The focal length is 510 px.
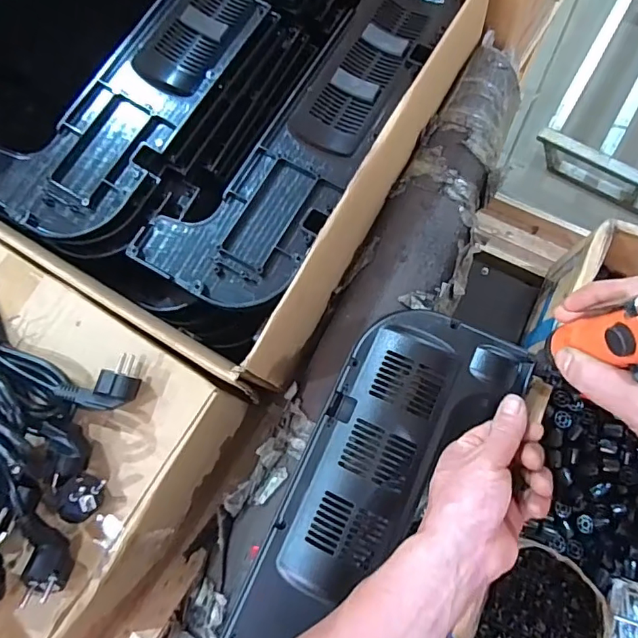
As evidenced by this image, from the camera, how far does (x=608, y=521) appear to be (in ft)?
2.029

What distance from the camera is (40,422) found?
0.471 m

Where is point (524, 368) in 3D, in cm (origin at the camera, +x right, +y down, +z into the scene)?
(19.7, 4.7, 47.6)

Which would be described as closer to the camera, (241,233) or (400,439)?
(400,439)

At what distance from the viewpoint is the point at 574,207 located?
4.652 ft

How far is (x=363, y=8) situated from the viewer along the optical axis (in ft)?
1.934

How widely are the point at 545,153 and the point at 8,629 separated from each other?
157.4 centimetres

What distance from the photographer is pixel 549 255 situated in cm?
78.0

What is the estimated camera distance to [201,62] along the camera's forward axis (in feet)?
1.894

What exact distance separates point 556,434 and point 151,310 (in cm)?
51.0

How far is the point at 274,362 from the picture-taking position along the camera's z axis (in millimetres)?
517

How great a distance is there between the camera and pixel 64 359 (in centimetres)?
52.4

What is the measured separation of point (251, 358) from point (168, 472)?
0.130 meters

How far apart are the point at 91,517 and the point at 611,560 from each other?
22.58 inches

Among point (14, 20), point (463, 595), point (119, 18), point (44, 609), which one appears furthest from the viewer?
point (119, 18)

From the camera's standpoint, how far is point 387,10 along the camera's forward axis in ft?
1.944

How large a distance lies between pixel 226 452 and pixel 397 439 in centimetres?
23.5

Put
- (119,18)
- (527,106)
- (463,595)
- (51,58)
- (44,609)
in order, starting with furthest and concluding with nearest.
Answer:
(527,106)
(119,18)
(51,58)
(44,609)
(463,595)

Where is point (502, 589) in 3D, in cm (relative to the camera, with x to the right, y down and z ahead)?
(22.0, 32.0, 60.7)

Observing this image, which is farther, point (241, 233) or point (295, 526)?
point (241, 233)

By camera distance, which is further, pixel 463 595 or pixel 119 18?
pixel 119 18

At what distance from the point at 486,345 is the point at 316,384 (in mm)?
184

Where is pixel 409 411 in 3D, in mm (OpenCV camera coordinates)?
(87, 86, 478)
